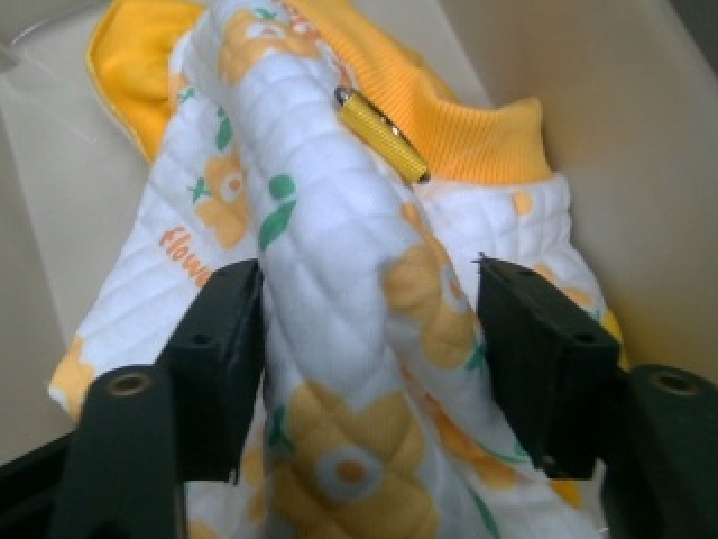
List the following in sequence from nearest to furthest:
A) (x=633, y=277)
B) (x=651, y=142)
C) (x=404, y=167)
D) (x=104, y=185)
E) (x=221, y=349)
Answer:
(x=221, y=349) < (x=404, y=167) < (x=651, y=142) < (x=633, y=277) < (x=104, y=185)

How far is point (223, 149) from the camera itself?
5.59 inches

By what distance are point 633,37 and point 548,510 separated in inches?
4.20

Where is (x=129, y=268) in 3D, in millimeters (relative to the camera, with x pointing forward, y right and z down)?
(136, -67, 0)

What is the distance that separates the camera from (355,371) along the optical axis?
6.9cm

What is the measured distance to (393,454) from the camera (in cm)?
7.0

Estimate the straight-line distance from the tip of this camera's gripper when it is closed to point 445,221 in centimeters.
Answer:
3.4

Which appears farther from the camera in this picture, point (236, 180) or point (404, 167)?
point (236, 180)

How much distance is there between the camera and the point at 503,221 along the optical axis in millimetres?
134

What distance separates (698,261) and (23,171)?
0.217 metres

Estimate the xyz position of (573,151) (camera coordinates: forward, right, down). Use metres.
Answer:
(0.147, 0.062, -0.034)

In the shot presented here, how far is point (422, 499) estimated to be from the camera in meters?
0.072

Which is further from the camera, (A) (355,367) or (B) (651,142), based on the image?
(B) (651,142)

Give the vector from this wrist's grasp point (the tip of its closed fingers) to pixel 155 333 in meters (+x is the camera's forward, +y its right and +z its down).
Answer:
(0.008, -0.053, 0.009)

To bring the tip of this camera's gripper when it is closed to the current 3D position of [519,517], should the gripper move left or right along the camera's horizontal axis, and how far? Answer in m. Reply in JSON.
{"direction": "right", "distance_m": 0.034}

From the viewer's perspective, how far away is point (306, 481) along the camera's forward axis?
0.071 m

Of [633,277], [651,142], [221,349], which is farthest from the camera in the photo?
[633,277]

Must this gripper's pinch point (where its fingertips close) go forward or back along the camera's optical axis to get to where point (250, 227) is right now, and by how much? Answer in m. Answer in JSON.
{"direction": "forward", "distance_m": 0.019}

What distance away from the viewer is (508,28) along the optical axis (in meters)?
0.154

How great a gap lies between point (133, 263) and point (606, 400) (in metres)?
0.122

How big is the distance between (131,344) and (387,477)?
82 mm

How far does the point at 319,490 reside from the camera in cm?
7.0

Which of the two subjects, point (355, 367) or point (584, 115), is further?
point (584, 115)

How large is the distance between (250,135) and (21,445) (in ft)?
0.354

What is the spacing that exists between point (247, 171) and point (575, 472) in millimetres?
77

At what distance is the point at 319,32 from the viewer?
14.0 cm

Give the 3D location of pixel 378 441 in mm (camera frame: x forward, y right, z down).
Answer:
(69, 3, 24)
